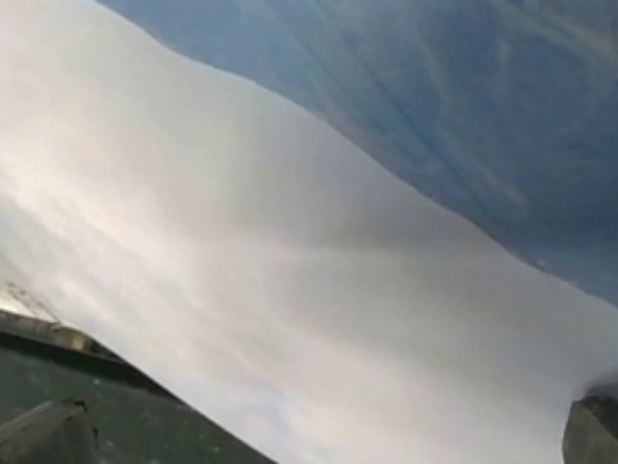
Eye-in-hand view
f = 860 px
Between the surface at (22, 214) and the surface at (231, 103), the one that lies farther from the camera is the surface at (22, 214).
The depth of the surface at (57, 42) is 163 mm.
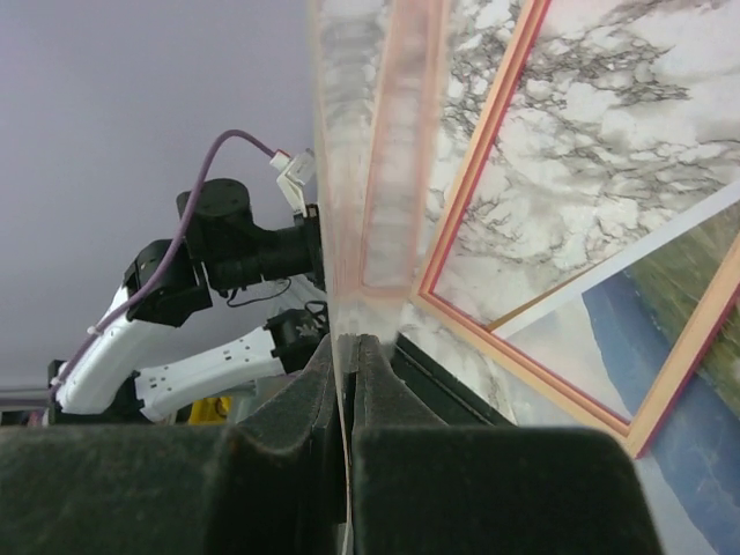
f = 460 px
Between the surface at (178, 112) and the surface at (513, 23), the one that lies farther from the camera is the surface at (178, 112).
The depth of the surface at (52, 26) is 598 mm.
